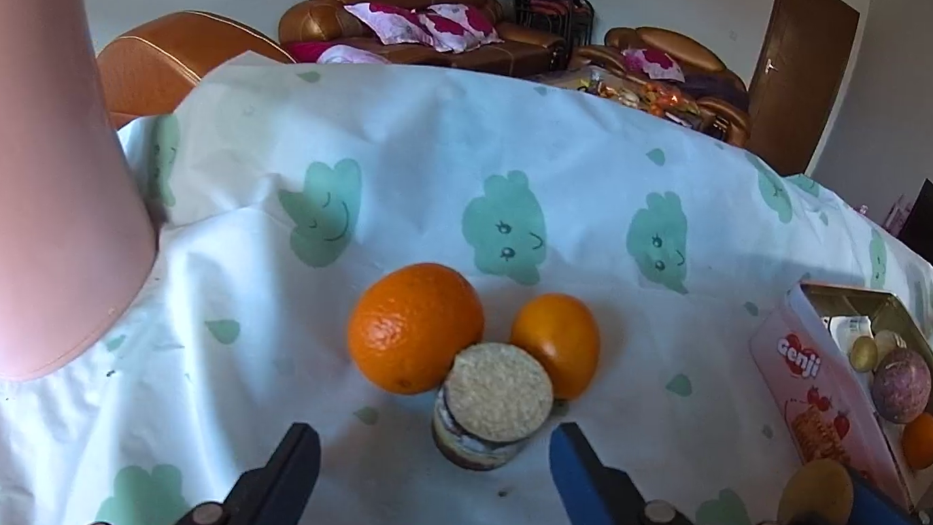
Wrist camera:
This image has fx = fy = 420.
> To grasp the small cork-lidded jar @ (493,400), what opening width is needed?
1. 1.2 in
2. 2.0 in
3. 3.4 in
1
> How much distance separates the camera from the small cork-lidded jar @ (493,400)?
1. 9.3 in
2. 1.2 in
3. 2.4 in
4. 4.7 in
4
